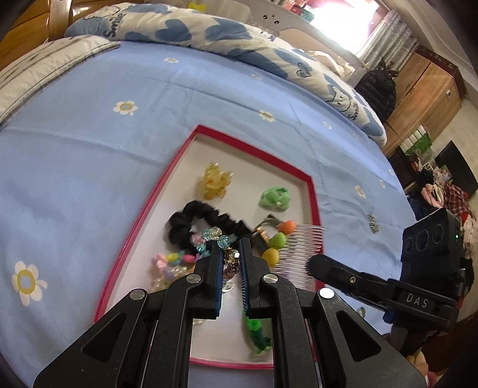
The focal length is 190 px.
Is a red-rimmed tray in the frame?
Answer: Yep.
